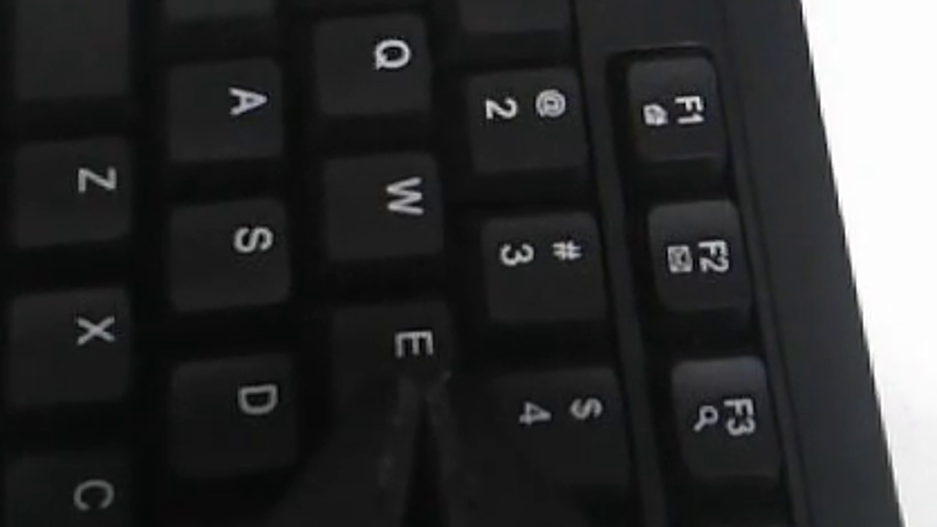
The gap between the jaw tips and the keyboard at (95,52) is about 7 cm.
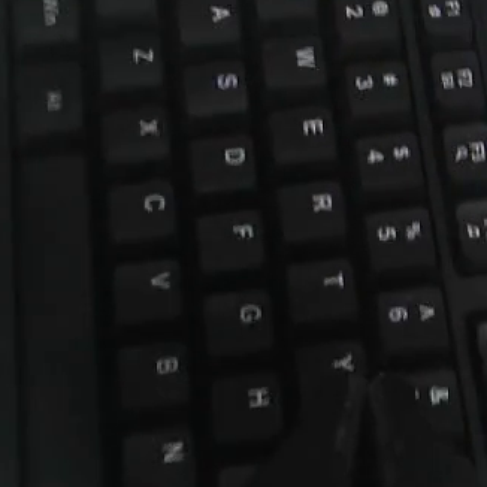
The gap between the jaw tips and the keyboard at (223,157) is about 8 cm.
